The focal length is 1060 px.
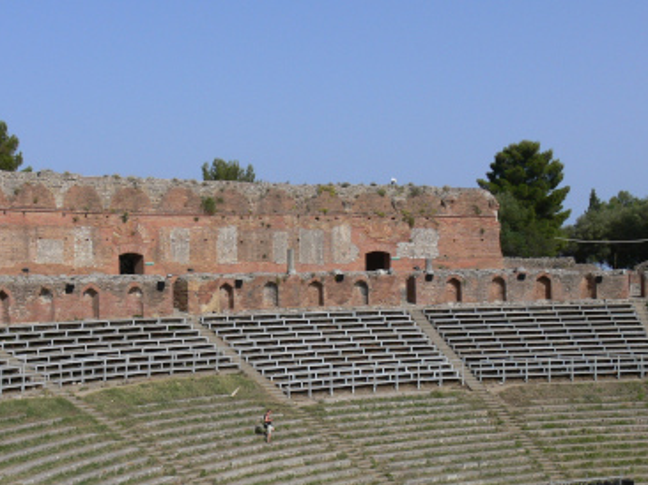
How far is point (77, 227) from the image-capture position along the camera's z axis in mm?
35310

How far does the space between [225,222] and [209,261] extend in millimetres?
1525

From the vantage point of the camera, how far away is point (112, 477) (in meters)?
19.6

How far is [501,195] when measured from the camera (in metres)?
55.4

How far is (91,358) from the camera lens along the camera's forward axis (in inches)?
1019

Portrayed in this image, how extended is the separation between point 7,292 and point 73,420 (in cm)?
801

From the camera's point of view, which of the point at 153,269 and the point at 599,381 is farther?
the point at 153,269

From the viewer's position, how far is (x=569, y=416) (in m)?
28.1

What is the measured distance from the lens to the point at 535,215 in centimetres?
5670

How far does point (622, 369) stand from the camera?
1245 inches

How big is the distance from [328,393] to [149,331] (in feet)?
17.8

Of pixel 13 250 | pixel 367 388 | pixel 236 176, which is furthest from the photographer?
pixel 236 176

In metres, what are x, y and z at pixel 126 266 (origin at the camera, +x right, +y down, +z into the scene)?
(-6.89, 0.83, 36.77)

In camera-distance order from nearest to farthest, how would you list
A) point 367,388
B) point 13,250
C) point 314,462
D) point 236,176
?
point 314,462, point 367,388, point 13,250, point 236,176

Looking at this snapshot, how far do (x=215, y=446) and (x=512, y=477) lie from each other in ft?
22.9

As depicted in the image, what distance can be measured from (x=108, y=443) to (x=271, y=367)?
304 inches

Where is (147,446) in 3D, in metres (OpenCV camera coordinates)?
(-3.63, 4.21, 21.52)

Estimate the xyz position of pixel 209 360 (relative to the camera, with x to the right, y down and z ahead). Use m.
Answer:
(-3.04, 3.13, 28.00)

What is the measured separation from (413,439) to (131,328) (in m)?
8.62

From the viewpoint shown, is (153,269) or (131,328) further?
(153,269)

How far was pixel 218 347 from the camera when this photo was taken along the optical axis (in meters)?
29.1

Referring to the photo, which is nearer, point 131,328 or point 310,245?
point 131,328

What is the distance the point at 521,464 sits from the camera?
2507 centimetres
